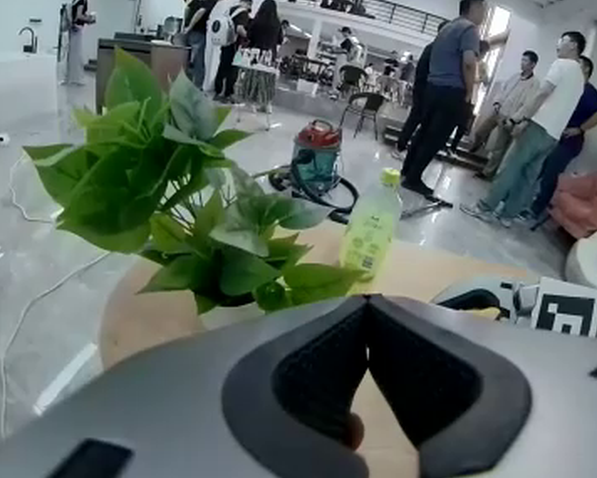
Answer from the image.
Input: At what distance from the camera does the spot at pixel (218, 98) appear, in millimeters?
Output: Its depth is about 3548 millimeters.
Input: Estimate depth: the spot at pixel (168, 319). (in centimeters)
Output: I'd estimate 36.0 centimeters.
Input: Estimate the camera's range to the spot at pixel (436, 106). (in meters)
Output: Maybe 1.568 meters.
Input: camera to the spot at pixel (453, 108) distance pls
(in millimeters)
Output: I'd estimate 1497 millimeters.
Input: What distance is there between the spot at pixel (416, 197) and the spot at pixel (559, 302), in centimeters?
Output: Somewhere around 197.4 centimeters.
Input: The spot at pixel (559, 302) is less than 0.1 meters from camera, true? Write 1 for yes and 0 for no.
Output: 0
